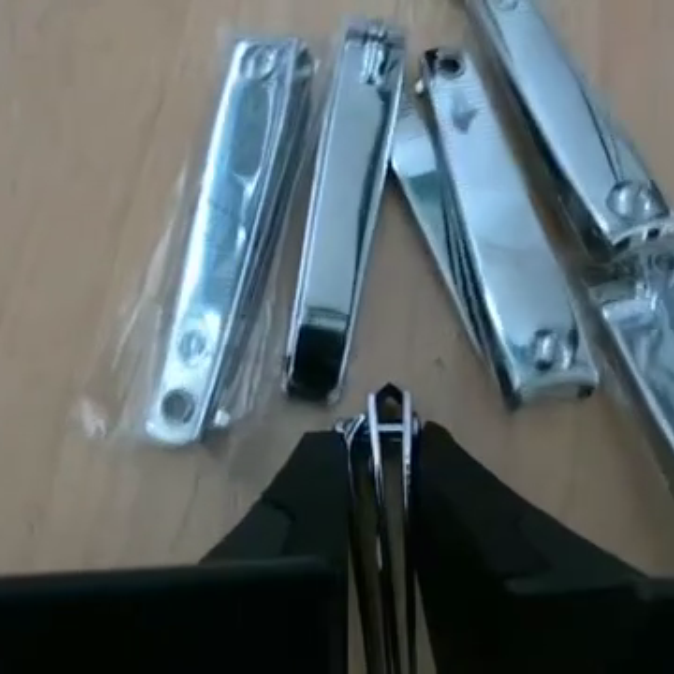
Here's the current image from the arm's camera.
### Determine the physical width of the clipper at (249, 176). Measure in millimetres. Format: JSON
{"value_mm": 16}

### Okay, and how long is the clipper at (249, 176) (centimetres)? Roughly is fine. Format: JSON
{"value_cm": 8}

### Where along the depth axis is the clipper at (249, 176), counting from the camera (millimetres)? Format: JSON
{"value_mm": 111}

